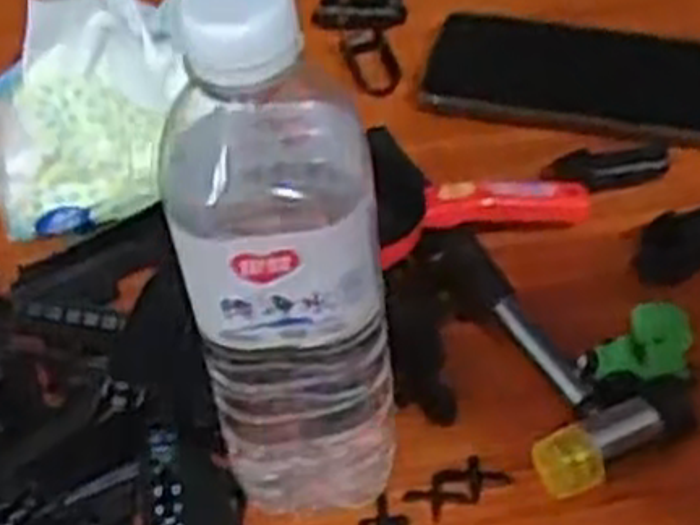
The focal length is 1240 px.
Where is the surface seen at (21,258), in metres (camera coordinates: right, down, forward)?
(-0.149, -0.002, 0.559)

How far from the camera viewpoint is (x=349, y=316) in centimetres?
38.5

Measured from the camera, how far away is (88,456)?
0.46 metres

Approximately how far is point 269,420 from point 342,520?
65mm

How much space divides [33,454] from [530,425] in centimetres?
19.0

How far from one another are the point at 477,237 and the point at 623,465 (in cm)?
13.0

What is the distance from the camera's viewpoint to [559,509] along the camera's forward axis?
462mm

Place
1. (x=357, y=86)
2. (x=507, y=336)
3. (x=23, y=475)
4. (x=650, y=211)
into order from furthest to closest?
(x=357, y=86) → (x=650, y=211) → (x=507, y=336) → (x=23, y=475)

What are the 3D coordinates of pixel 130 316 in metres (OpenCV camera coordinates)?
(-0.094, 0.023, 0.527)

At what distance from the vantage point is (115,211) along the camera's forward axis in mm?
567

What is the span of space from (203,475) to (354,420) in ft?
0.23

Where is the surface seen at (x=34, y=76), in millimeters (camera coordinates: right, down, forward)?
(-141, -83, 557)

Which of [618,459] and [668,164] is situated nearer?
[618,459]

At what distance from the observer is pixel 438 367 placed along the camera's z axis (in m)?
0.51

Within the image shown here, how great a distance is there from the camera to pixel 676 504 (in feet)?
1.51

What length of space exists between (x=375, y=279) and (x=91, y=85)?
24.9 centimetres

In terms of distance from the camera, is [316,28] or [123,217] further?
[316,28]

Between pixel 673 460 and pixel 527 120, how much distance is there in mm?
207

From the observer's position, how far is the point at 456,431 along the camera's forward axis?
477mm

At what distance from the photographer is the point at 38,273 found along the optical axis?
539 millimetres

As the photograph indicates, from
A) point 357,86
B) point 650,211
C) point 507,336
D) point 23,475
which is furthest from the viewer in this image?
point 357,86

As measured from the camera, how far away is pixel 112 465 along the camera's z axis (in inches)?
18.11

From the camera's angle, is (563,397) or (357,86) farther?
(357,86)
